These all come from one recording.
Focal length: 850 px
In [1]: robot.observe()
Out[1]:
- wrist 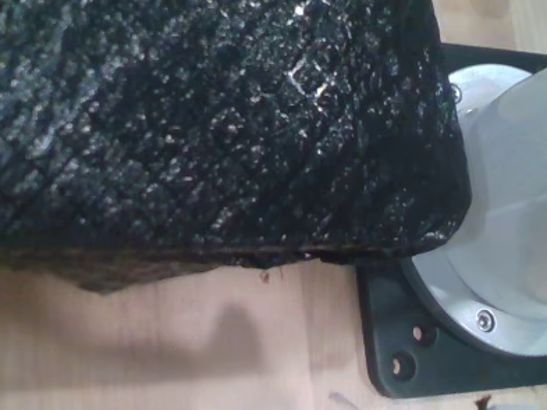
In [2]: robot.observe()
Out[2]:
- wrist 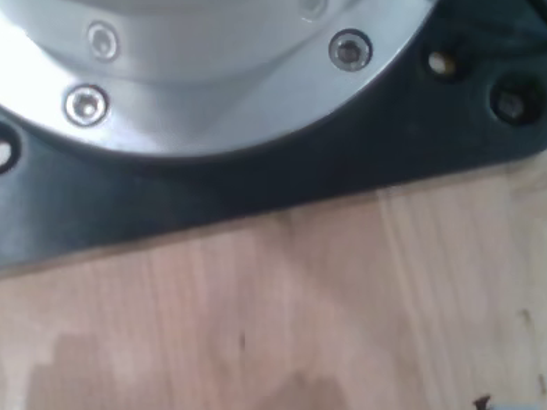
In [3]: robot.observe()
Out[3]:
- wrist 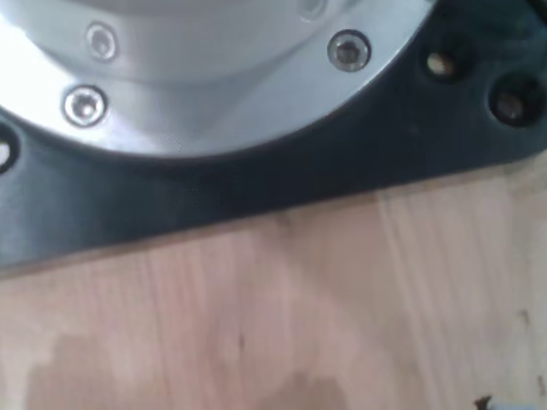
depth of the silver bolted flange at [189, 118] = 16.5 centimetres
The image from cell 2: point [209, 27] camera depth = 14.4 centimetres
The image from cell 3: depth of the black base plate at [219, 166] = 17.4 centimetres
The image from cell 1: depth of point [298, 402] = 30.6 centimetres
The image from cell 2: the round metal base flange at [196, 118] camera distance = 16.5 centimetres
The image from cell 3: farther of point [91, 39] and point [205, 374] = point [205, 374]
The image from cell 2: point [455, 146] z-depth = 17.6 centimetres
